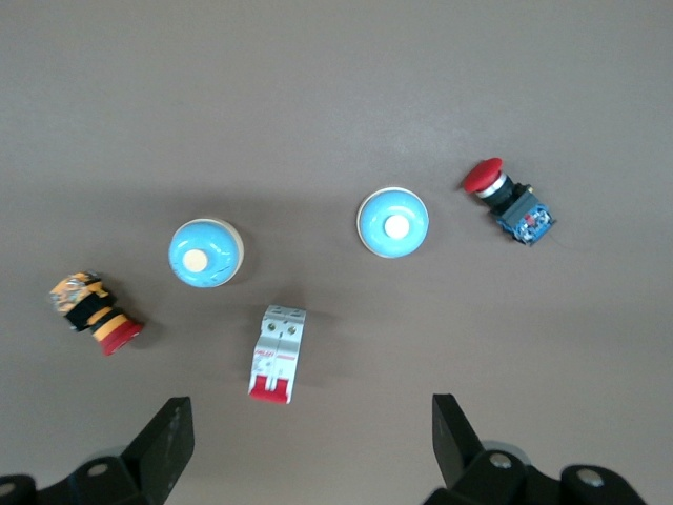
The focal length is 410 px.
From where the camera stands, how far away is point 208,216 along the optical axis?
1.221 ft

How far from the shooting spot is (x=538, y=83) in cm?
35.0

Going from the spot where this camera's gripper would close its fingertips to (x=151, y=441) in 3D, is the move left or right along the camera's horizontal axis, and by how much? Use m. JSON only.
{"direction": "left", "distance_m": 0.043}

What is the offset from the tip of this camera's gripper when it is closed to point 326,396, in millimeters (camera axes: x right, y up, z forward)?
(-2, -83, 244)

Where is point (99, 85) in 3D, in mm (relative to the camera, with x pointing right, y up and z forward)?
(-207, 146, 348)

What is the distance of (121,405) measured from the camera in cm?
40.9

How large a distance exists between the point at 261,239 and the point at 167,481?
26.5 centimetres

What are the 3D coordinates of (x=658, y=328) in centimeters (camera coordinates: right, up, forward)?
(31.4, -7.3, 39.5)

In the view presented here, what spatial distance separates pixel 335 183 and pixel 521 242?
6.79 inches

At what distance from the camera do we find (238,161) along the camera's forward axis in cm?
36.3

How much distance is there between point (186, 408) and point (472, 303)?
30.5 cm

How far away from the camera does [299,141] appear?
359 millimetres

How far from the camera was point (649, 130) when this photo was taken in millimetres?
358

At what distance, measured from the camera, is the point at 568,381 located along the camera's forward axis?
40.6cm

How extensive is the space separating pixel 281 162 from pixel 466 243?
0.607ft

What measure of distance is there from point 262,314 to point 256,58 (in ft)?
0.75

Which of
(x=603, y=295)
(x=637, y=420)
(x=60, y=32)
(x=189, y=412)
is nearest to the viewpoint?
(x=189, y=412)

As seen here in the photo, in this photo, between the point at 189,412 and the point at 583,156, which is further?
the point at 583,156

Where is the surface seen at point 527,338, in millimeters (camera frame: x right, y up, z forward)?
(185, -82, 397)

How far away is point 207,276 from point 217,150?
111 millimetres

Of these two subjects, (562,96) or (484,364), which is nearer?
(562,96)

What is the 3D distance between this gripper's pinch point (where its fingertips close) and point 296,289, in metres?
0.23

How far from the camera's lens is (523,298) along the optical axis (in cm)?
38.9

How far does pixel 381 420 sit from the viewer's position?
413 mm

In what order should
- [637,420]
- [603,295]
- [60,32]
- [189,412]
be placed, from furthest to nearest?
[637,420] → [603,295] → [60,32] → [189,412]

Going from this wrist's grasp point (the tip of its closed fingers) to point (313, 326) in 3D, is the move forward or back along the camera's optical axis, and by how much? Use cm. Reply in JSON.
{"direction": "forward", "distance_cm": 23.0}

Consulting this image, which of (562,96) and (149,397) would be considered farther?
(149,397)
